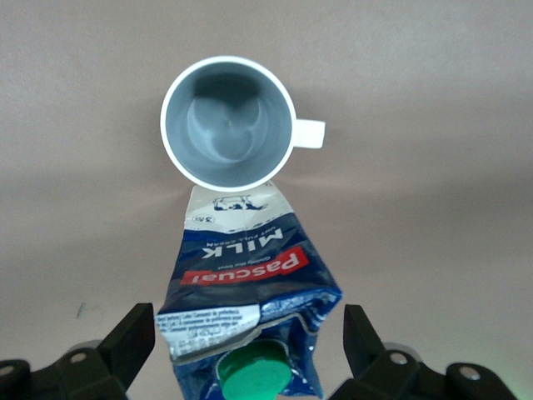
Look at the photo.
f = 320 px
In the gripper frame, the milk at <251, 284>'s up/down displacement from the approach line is 3.0cm up.
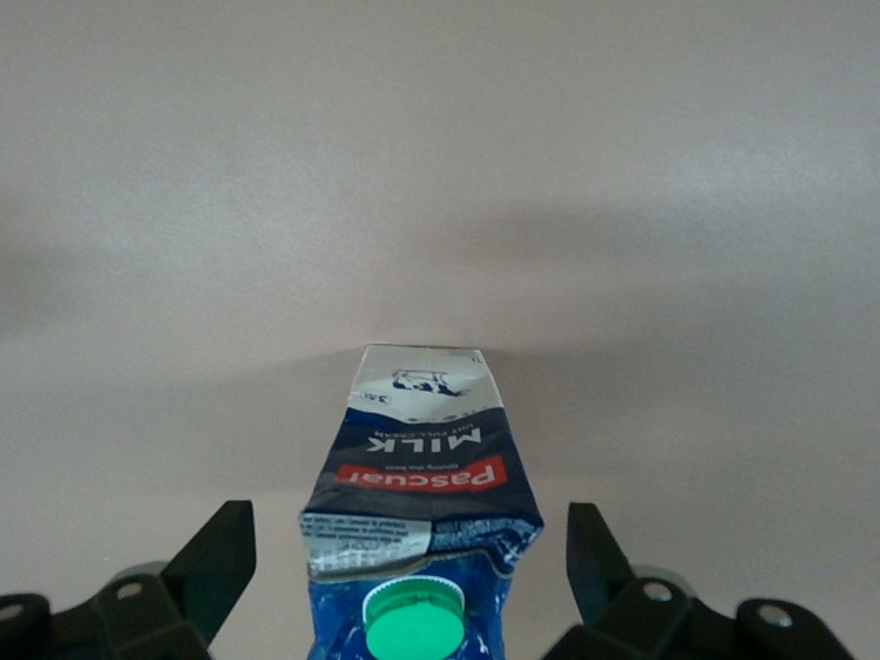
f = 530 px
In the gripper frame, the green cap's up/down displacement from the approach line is 2.2cm down.
